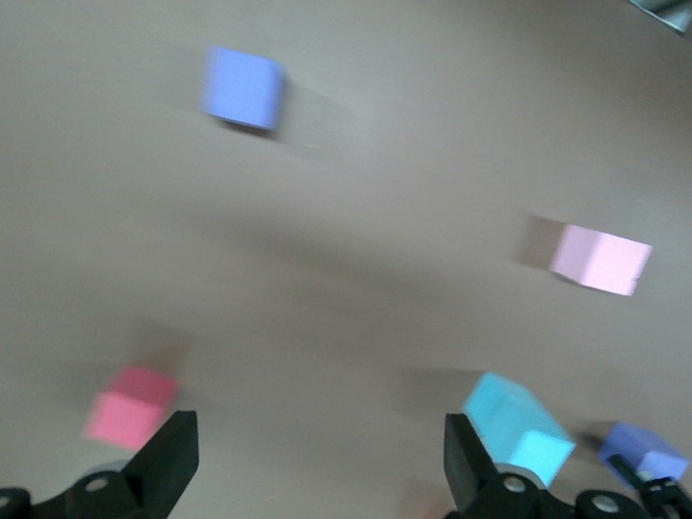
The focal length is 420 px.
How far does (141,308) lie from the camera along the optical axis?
0.488 metres

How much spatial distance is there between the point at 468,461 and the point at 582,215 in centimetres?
46.7

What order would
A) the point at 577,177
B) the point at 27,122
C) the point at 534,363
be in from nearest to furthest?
the point at 27,122, the point at 577,177, the point at 534,363

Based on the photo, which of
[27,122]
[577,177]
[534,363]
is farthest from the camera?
[534,363]

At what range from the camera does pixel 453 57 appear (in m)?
0.442

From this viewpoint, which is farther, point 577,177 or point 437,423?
point 437,423

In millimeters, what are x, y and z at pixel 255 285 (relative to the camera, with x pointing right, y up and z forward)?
(-110, -26, 491)

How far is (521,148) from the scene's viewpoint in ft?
1.551

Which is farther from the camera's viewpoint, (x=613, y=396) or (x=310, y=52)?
(x=613, y=396)

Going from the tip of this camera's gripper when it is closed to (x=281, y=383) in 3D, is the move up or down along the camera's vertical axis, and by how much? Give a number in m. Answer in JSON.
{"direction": "down", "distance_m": 0.088}

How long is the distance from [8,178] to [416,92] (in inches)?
17.49

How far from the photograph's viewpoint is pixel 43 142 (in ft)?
1.422

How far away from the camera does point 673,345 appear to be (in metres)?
0.553

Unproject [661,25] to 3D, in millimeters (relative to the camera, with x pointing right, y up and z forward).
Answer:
(336, 257, 450)

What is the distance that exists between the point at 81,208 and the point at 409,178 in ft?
1.188

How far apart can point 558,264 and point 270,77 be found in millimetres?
387

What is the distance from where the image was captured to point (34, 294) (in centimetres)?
47.4

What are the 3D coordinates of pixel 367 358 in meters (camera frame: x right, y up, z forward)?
(0.022, -0.118, 0.526)

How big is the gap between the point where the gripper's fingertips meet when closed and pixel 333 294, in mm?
338

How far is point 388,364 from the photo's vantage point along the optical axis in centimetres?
53.1

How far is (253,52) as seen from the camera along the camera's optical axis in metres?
0.427

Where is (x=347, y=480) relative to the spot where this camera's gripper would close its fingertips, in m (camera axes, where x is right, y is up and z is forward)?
(0.008, -0.235, 0.408)

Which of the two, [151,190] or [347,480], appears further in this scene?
[347,480]

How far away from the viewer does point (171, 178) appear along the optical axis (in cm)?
45.3

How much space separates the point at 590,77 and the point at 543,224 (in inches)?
6.59

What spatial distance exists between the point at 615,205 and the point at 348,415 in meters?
0.420

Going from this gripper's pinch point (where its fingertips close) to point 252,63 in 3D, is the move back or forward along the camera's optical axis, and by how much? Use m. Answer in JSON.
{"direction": "forward", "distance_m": 0.209}
